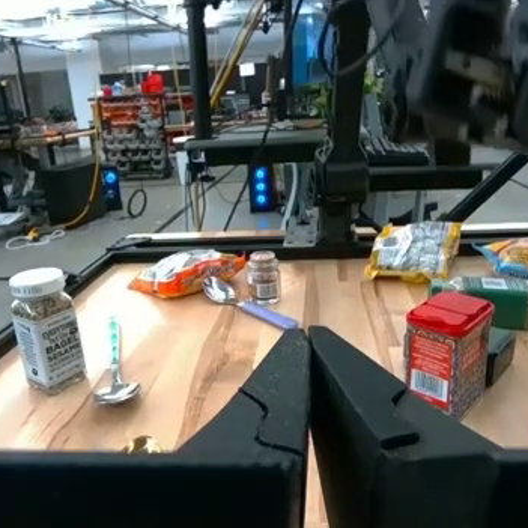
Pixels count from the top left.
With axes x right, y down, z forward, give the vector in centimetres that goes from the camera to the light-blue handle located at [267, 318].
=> (0.8, 6.5, 56.2)
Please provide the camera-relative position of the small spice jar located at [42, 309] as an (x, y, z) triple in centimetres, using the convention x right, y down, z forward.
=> (-19.1, 4.2, 42.8)
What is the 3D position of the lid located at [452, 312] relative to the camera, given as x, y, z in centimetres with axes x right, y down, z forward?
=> (14.6, 3.8, 37.0)
